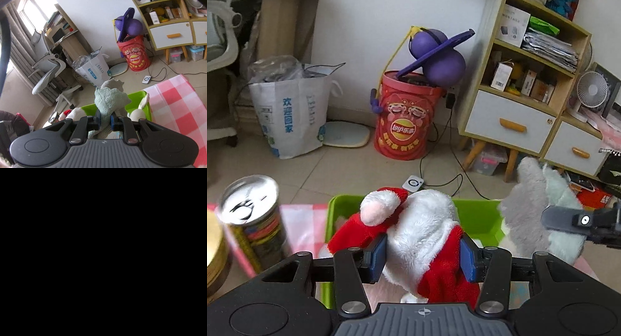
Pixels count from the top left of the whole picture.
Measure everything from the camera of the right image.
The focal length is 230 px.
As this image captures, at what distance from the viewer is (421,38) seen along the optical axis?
795mm

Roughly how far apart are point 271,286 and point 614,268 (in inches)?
49.16

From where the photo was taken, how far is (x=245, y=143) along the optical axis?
907mm

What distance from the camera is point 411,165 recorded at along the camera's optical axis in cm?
102.1

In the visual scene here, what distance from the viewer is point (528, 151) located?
927 mm

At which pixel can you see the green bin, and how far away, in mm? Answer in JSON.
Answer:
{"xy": [475, 217], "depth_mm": 313}

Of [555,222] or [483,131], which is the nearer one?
[555,222]

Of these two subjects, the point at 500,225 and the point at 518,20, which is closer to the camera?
the point at 500,225

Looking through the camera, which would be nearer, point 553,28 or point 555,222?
point 555,222

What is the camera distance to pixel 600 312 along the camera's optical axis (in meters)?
0.04

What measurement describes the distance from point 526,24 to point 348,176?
89.3cm

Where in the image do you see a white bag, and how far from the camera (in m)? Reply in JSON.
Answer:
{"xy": [290, 111], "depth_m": 0.805}

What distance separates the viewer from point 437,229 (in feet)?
0.45

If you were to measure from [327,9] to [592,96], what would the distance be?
1.35 m

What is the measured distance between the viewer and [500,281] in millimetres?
70

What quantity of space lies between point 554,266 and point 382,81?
37.82 inches

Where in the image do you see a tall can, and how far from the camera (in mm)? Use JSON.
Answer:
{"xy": [253, 214], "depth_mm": 135}

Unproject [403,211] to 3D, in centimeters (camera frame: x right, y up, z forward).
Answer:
(-0.7, -2.8, 14.7)

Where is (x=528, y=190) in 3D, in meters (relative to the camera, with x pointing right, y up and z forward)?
(0.092, -0.016, 0.170)

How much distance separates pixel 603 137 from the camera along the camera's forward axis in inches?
33.00
